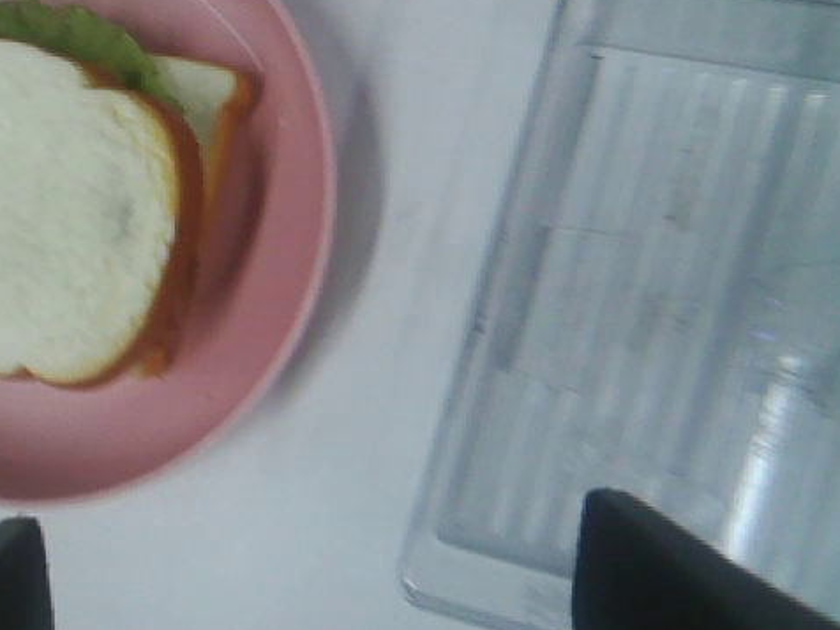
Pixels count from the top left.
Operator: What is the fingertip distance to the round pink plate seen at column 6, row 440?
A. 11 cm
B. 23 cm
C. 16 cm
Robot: B. 23 cm
